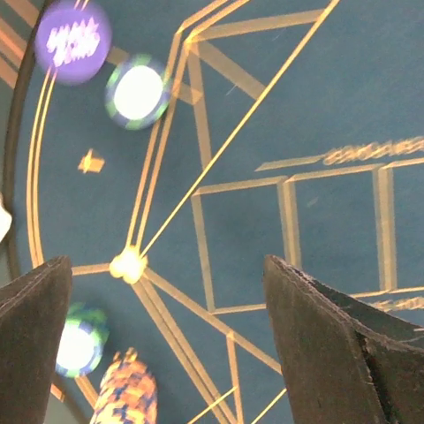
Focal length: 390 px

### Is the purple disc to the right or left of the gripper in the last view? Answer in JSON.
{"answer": "left"}

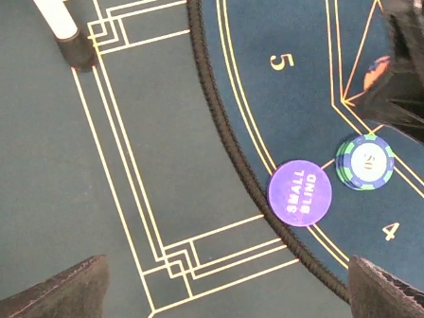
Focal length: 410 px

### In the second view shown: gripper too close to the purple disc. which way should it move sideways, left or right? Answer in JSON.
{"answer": "left"}

